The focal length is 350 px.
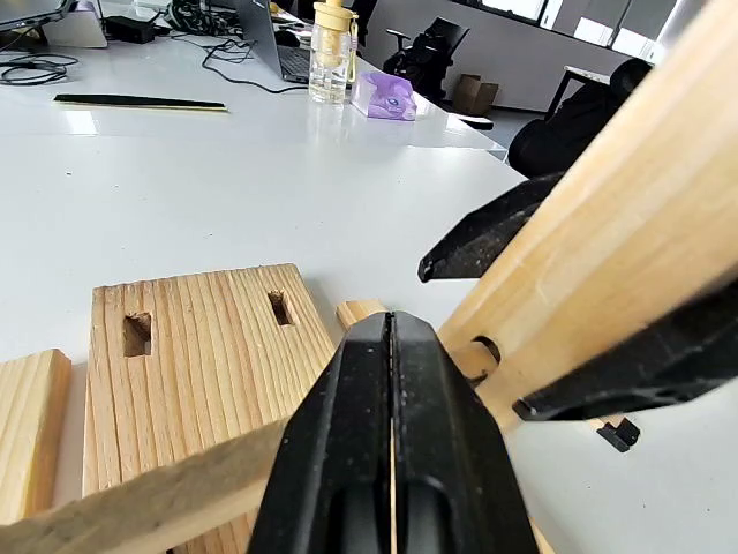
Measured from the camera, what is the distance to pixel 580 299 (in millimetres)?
84

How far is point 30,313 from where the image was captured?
22.5 cm

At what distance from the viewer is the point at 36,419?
0.532ft

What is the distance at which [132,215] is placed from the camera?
12.65 inches

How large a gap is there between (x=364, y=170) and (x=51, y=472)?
1.532ft

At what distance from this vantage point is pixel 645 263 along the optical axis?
76mm

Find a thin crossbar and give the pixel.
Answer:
(138, 496)

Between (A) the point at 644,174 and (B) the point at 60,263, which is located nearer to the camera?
(A) the point at 644,174

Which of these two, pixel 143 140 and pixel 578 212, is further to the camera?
pixel 143 140

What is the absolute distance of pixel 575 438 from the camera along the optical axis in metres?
0.25

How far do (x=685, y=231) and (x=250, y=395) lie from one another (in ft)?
0.62

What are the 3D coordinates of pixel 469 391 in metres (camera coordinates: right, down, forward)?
(0.017, 0.018, 0.068)

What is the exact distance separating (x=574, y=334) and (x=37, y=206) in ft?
1.37

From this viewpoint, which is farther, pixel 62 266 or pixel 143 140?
pixel 143 140

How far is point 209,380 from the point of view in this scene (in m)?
0.19

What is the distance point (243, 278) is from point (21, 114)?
41.4 centimetres

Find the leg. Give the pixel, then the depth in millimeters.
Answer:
(624, 231), 76 millimeters

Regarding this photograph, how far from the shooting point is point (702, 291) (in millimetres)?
74

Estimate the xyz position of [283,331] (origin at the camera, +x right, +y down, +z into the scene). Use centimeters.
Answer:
(-6.4, 2.1, 22.8)
